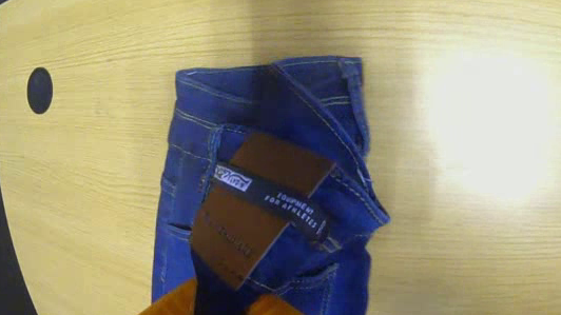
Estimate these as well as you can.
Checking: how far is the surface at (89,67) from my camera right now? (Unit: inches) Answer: That's 10 in.
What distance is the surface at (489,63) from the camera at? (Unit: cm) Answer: Depth: 17 cm.
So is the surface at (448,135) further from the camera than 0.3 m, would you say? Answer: nope
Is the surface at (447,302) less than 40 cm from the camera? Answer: yep
